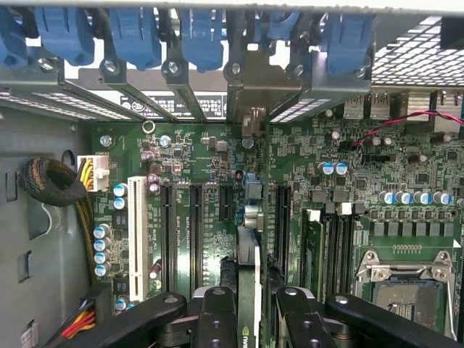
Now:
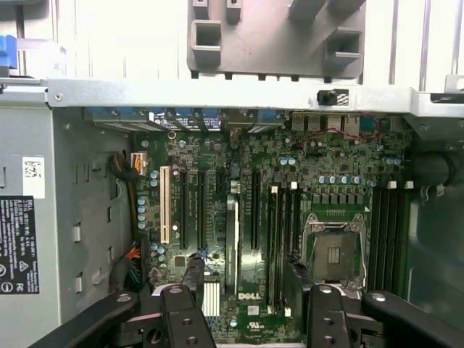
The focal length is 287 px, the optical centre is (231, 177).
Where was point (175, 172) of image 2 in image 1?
[152, 187]
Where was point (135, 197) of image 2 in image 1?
[91, 226]
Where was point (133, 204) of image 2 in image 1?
[88, 237]
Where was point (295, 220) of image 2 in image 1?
[344, 261]
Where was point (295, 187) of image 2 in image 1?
[348, 211]
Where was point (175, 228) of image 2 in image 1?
[153, 274]
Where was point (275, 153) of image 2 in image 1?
[314, 156]
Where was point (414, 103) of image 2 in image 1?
out of view
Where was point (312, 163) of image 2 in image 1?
[372, 172]
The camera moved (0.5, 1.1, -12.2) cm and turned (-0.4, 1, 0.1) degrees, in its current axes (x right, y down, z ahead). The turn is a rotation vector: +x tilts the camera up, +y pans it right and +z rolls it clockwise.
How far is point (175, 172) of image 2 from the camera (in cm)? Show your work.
In image 1: (152, 187)
Lens distortion: small
Without the rotation = (152, 187) rotated by (0.4, -1, -0.1) degrees = (147, 185)
Parallax in x = 147 − 175 = -28 px
Pixels from centre = 147 − 231 = -84 px
Depth = (focal length × move right − pixels from centre × move ahead) ÷ parallax = (287 × 0.5 − (-84) × (-12.2)) ÷ (-28) = (143.5 − 1024.8) ÷ (-28) = -881.3 ÷ (-28) = 31.5 cm
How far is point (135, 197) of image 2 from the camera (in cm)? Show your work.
In image 1: (91, 226)
Lens distortion: small
Without the rotation = (91, 226) rotated by (0.4, -1, -0.1) degrees = (85, 225)
Parallax in x = 85 − 135 = -50 px
Pixels from centre = 85 − 231 = -146 px
Depth = (focal length × move right − pixels from centre × move ahead) ÷ parallax = (287 × 0.5 − (-146) × (-12.2)) ÷ (-50) = (143.5 − 1781.2) ÷ (-50) = -1637.7 ÷ (-50) = 32.8 cm
